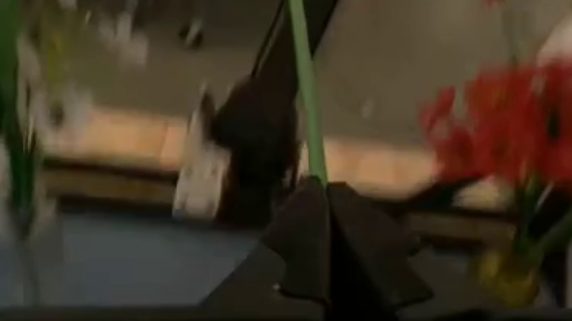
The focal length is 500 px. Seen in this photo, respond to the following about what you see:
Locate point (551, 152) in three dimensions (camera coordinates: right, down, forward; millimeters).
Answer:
(138, -4, 259)

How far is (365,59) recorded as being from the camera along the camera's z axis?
9.368ft

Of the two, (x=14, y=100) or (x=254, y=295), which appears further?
(x=14, y=100)

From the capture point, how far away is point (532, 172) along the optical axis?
25.9cm

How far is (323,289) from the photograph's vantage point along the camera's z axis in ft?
0.211

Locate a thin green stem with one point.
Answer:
(304, 70)

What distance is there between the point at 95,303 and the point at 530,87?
1.351 feet

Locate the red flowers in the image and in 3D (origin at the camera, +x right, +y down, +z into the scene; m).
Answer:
[565,132], at (0.148, -0.015, 0.265)

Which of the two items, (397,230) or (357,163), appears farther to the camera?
(357,163)

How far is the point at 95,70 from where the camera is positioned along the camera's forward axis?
2302mm

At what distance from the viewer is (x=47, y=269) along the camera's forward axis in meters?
0.495

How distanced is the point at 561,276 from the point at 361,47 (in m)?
2.524

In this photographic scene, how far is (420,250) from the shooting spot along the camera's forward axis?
73mm

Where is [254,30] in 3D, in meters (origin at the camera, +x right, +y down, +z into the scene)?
(-0.185, -0.774, 2.930)

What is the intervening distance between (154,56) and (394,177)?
2.038 m

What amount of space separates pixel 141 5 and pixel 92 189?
2577 millimetres

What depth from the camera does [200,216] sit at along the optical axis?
57.0cm

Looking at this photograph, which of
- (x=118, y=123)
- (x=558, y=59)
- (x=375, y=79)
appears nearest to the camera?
(x=558, y=59)

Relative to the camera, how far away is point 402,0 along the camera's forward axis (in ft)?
12.056
